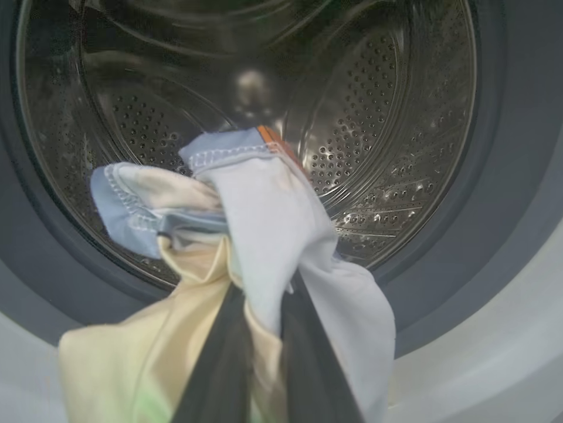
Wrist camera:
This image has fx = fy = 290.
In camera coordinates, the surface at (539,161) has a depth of 0.152 meters.
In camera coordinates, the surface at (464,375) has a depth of 0.230 meters.
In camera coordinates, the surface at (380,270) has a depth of 0.259 meters.
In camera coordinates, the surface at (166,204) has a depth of 0.105 meters.
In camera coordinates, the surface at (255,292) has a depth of 0.080 meters.
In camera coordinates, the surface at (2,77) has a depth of 0.134 meters.
